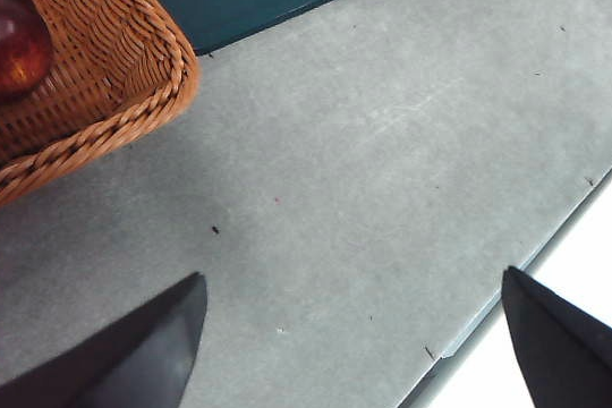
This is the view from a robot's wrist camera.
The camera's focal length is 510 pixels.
**Looking at this frame, should the TCP go left to align with the basket seen at (125, 75)? Reply YES or NO.**
YES

**How far in the gripper's pointing direction does the basket seen at (125, 75) lie beyond the fingertips? Report lengths in inches. Roughly is fine. Reply in plain English.**
It's 8 inches.

**I need to point straight at the apple seen at (19, 47). How much left/right, how much up/down? Report lengths in inches. Roughly is fine. Reply in plain English.**
Approximately 6 inches left and 1 inch up.

**How far forward is the apple seen at (19, 47), measured from the fingertips along where the gripper points? Report lengths in inches. Roughly is fine. Reply in plain English.**
About 6 inches along the axis.

